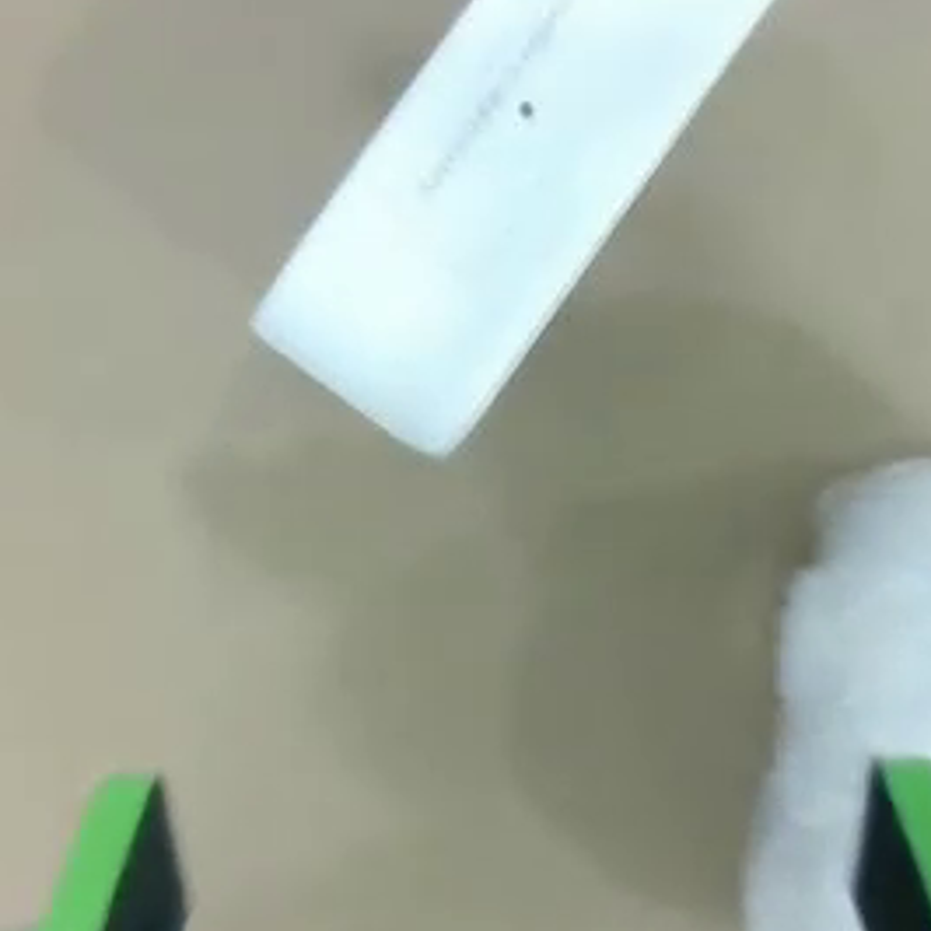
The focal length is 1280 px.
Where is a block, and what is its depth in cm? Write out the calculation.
Position in the image: (530, 124)
Opposite edges: (427, 56), (633, 201)
Size in pixels = sqrt((633 - 427)^2 + (201 - 56)^2) = 252 px
True size ≈ 4.8 cm
Depth = focal length * true size / size in pixels = 1280 * 4.8 / 252 = 24.4 cm
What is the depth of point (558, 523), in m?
0.330
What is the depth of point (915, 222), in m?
0.323
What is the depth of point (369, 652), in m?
0.332
